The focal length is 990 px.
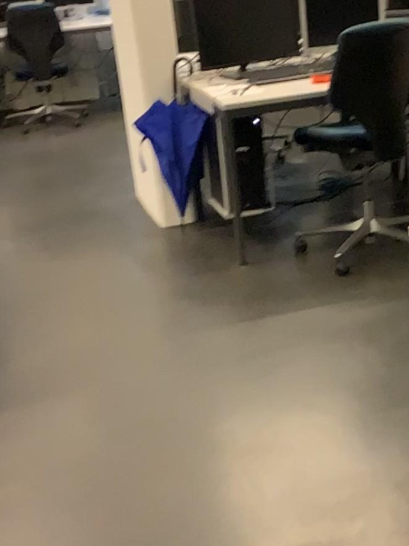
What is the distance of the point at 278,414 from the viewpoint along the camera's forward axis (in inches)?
121

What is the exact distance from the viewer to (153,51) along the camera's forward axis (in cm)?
495

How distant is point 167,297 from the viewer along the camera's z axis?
4100mm

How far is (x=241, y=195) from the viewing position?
4529mm

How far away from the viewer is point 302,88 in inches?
172

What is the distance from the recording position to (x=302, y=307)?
3.85m

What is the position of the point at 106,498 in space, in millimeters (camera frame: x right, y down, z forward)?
(-266, 616, 2752)

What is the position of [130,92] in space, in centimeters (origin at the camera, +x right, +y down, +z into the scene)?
(-37, -90, 499)

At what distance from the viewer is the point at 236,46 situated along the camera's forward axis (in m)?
4.79

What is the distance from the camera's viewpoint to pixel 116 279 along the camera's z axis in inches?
172

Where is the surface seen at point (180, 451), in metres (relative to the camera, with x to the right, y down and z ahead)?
(-0.07, 0.53, 2.94)

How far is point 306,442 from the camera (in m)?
2.90
